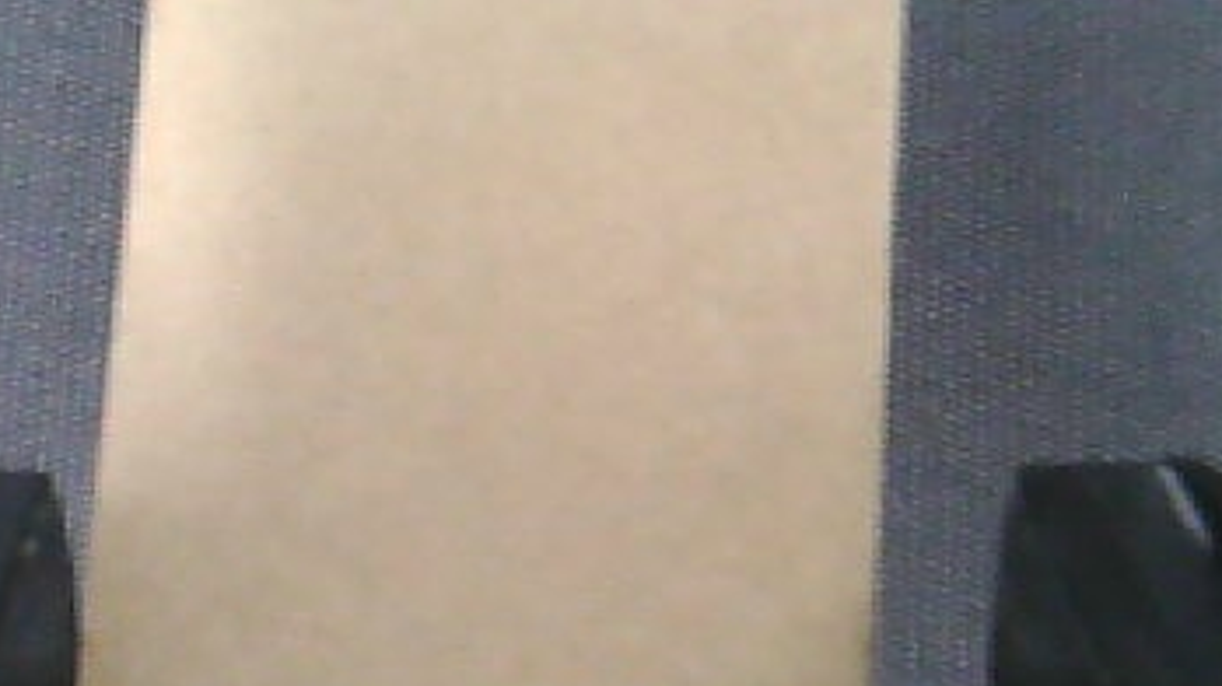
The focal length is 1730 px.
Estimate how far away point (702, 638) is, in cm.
9.8
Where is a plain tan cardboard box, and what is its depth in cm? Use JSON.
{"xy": [477, 593], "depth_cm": 9.7}
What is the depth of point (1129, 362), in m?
0.27
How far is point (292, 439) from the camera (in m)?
0.10
